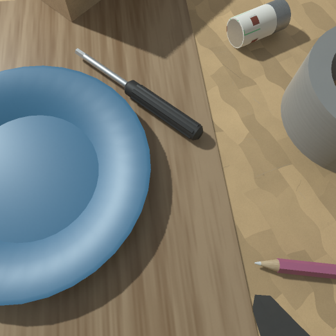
Current distance from fingertips to the battery?
Answer:
25.0 centimeters
Which way is the screwdriver from the hand, and how far along each of the hand's axes?
Answer:
0.3 centimeters to the right, then 6.0 centimeters up, then 15.7 centimeters forward
How far is the plate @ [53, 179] in front of your fingers, counting only the direction they point?
Answer:
12.5 centimeters
Find the gripper displacement, left-right and up-down in the camera view, that aligns it with the plate.
Answer:
6.8 centimeters to the left, then 0.4 centimeters up
